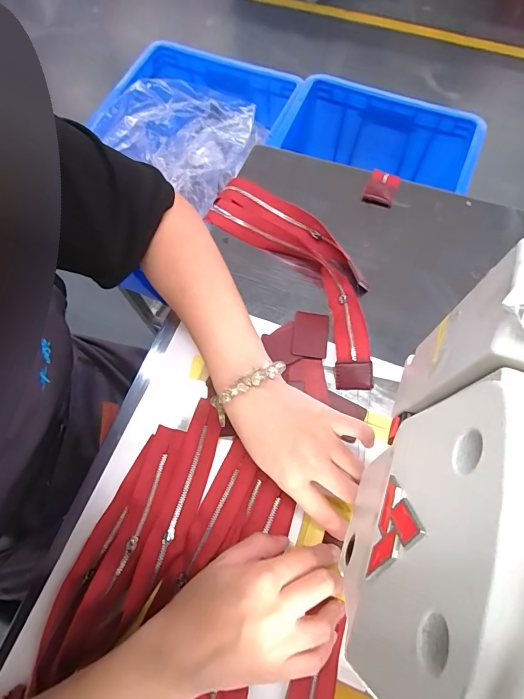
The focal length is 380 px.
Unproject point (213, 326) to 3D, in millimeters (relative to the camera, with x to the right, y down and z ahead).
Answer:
(-40, -19, 312)

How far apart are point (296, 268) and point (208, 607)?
0.326m

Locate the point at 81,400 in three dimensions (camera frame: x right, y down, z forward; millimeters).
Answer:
(-208, 58, 439)

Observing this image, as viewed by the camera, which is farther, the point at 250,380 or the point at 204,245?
the point at 204,245

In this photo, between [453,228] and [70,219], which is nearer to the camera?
[70,219]

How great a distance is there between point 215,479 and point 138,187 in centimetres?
27.5

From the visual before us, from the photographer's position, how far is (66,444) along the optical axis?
41.2cm

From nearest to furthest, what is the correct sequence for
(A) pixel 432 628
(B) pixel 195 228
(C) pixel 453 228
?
1. (A) pixel 432 628
2. (B) pixel 195 228
3. (C) pixel 453 228

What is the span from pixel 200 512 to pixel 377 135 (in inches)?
33.68

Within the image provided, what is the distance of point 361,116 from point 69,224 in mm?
774

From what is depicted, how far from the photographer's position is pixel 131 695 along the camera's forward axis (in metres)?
0.234

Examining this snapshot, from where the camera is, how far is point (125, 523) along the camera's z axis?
328 mm

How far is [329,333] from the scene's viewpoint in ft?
1.270

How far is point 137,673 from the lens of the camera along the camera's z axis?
24.0cm

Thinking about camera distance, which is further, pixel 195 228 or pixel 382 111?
pixel 382 111

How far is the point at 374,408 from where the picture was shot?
0.359 meters

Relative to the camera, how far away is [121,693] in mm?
233

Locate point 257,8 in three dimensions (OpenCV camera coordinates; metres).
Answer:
(-0.024, -1.890, 2.123)

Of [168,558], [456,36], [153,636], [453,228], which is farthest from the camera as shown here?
[456,36]

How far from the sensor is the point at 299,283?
16.52 inches

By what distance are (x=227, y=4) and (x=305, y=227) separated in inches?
98.38

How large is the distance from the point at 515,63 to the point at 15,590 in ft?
8.410

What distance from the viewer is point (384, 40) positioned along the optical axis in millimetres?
1911
